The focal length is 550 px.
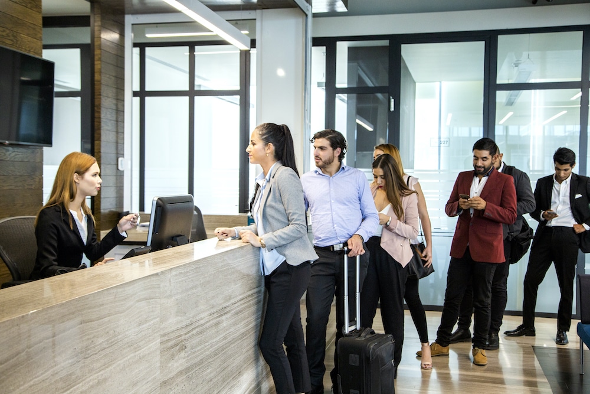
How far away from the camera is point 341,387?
298 centimetres

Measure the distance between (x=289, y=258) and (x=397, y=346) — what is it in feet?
4.74

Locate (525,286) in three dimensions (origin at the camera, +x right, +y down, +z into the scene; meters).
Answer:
(2.10, 0.81, 4.98)

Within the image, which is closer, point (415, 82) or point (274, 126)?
point (274, 126)

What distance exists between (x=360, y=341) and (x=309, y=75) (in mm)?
3403

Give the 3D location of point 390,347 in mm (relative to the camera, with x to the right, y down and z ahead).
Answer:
(528, 828, 3021)

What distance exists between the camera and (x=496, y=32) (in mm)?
5852

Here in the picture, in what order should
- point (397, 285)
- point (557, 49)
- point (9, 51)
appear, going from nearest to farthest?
point (397, 285), point (9, 51), point (557, 49)

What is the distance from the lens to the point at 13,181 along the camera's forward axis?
14.8 feet

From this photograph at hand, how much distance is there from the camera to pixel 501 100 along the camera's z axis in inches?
232

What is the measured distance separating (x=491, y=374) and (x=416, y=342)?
0.86m

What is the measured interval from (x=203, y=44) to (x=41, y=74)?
212 centimetres

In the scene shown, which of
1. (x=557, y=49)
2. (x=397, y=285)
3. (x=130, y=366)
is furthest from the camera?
(x=557, y=49)

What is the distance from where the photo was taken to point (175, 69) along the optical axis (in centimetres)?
646

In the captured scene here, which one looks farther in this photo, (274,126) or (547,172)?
(547,172)

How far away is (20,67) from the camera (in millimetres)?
4453

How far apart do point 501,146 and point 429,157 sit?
754mm

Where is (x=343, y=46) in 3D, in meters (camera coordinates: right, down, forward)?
(0.55, -1.70, 6.19)

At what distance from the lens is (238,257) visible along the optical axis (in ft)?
8.49

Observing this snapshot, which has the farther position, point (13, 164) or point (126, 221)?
point (13, 164)

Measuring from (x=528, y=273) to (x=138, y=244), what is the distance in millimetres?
3743

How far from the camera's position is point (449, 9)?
19.4 ft

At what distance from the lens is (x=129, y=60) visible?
6.30 metres
